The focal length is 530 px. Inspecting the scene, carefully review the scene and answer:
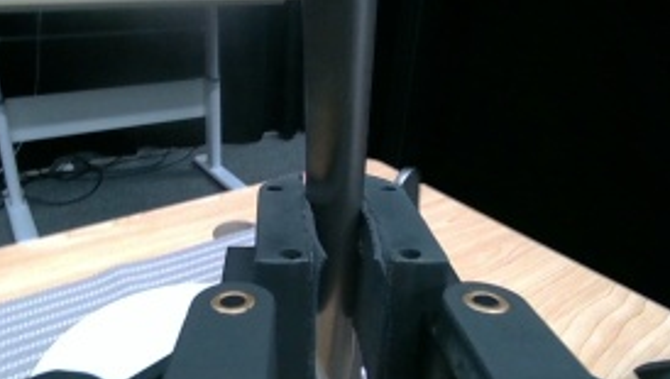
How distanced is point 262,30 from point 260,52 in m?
0.093

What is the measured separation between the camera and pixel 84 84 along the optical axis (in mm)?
1846

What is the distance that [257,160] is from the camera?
87.98 inches

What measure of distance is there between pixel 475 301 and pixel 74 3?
1432 millimetres

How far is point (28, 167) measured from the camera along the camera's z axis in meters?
1.921

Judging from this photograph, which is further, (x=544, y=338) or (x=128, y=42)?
(x=128, y=42)

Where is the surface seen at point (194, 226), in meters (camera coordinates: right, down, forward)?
(-0.143, 0.037, 0.527)

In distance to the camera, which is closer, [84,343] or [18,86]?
[84,343]

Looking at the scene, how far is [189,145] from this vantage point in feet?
7.409

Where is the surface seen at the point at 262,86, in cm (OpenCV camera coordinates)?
(-32.5, -45.7, 234.4)

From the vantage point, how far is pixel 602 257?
4.174ft

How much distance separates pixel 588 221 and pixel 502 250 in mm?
850

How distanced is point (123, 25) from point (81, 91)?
30.7cm

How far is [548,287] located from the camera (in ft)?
1.620

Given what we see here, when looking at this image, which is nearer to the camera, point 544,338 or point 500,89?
point 544,338

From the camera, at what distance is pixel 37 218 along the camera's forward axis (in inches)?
64.55

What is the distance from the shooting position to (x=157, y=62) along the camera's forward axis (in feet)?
6.456

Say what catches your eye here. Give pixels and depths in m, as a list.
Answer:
- utensil (336, 81): 0.083 m
